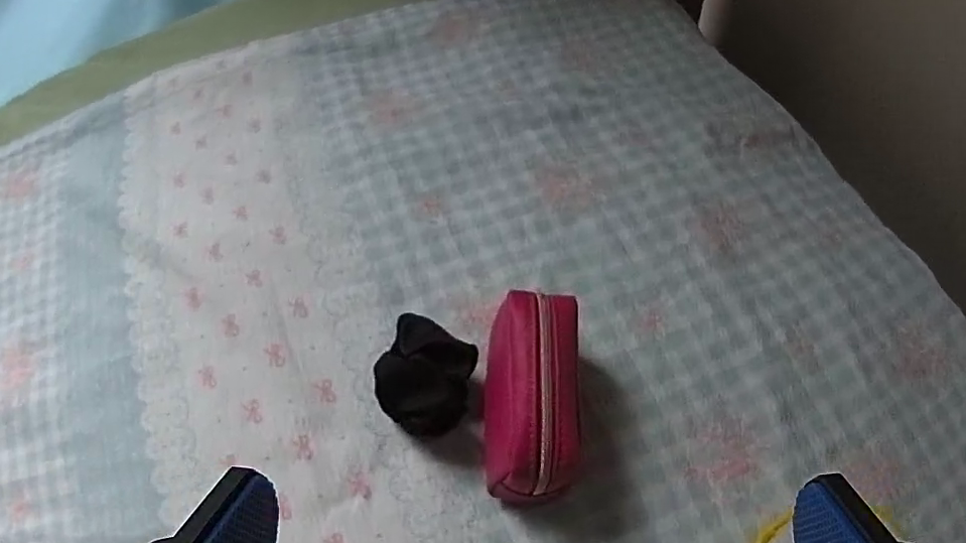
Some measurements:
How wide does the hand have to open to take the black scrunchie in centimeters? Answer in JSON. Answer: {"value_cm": 5.1}
